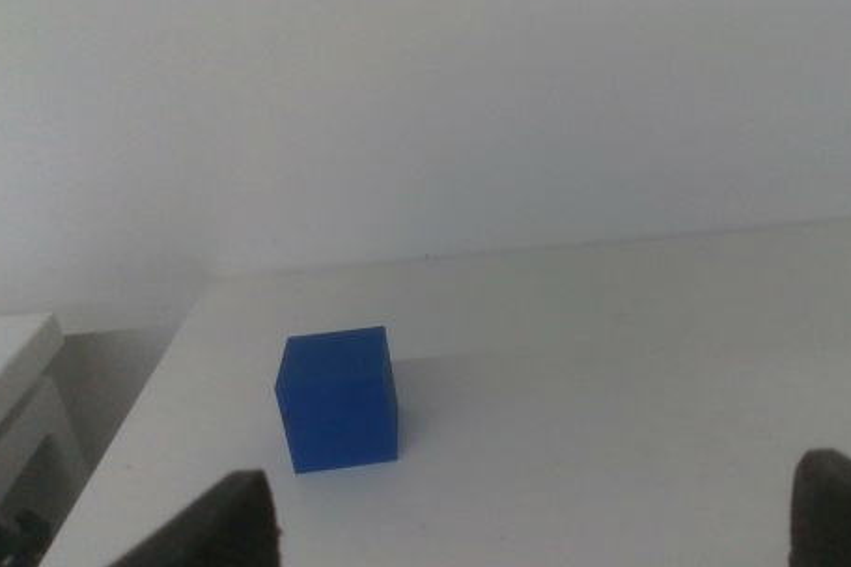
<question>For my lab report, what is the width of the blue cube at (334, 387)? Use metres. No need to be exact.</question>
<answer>0.05</answer>
